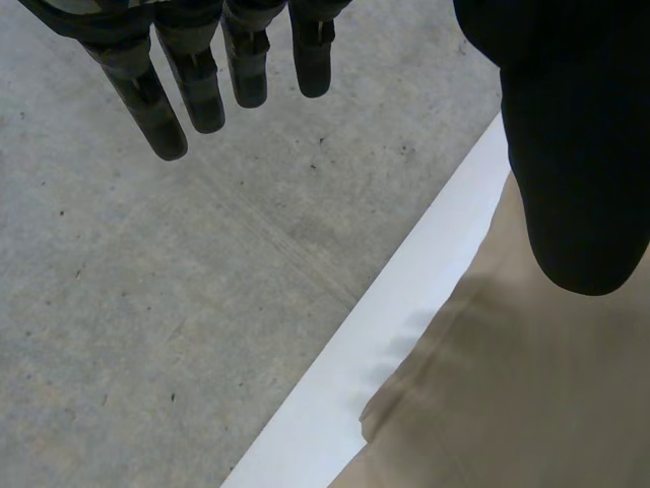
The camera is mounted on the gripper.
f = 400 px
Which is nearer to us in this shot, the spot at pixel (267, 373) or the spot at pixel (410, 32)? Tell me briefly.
The spot at pixel (267, 373), I think.
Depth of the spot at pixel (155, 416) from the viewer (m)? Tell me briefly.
0.417 metres or so.
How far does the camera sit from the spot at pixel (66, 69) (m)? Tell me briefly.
Roughly 0.447 metres from the viewpoint.
